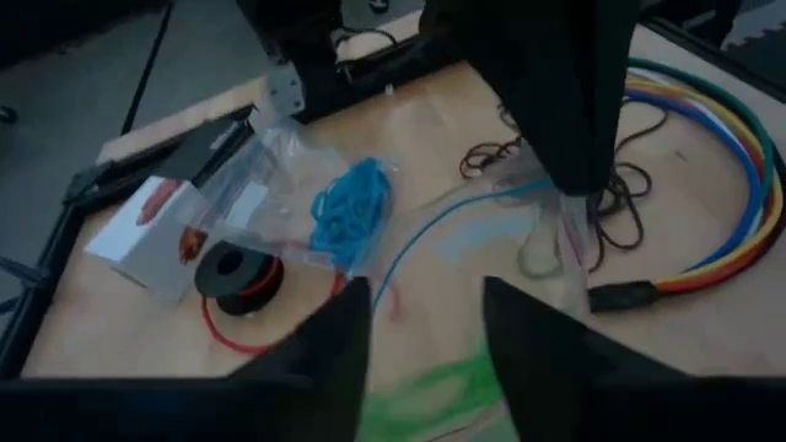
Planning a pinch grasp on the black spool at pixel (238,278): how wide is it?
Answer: 7.0 cm
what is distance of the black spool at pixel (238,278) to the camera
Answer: 32.6 cm
